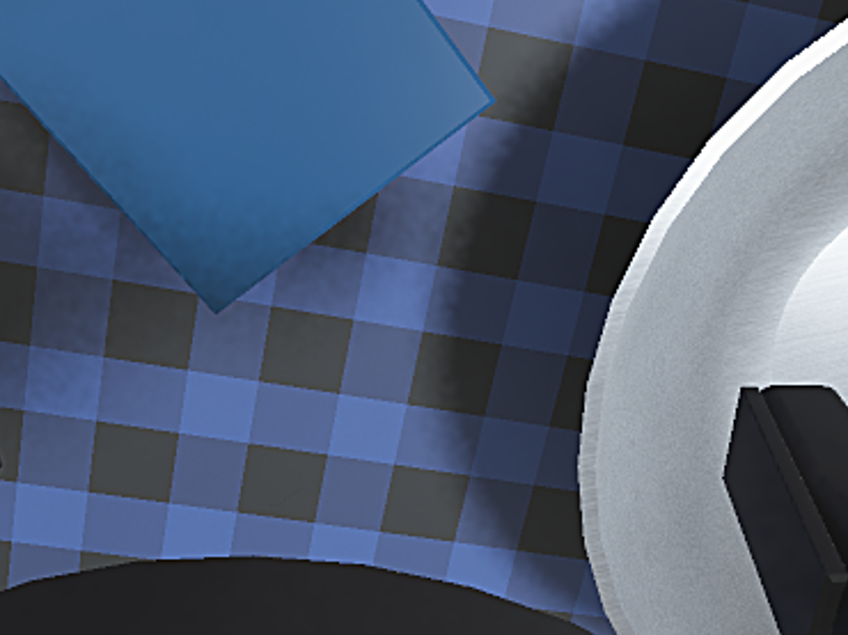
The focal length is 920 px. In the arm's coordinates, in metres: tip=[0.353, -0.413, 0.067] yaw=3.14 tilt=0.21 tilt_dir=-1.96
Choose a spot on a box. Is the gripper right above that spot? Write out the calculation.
Box: at (193, 5)
Where the gripper would land: (366, 236)
Offset right in the image ≈ -0.025 m
Offset up in the image ≈ 0.047 m
Image right, in the arm's axes = (cos(yaw), sin(yaw)) = (cos(3.14), sin(3.14)) = (-1.000, 0.002)
Image up, in the arm's axes = (-sin(yaw), cos(yaw)) = (-0.002, -1.000)
Move = offset right × image right + offset up × image up = -0.025 × (-1.000, 0.002) + 0.047 × (-0.002, -1.000) = (0.025, -0.047) m
Target = tip + move = (0.353, -0.413) + (0.025, -0.047) = (0.378, -0.460) m
Length of the move = √(0.025² + (-0.047)²) = 0.053 m
Lined up (within 0.02 m)? 0.053 ≥ 0.02, so no
